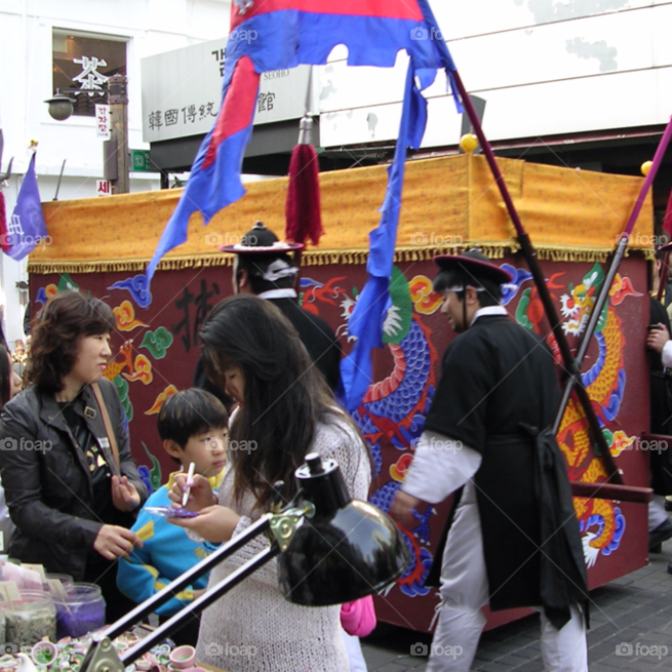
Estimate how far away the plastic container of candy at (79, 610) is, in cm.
251.4
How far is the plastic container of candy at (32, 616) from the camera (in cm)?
240.6
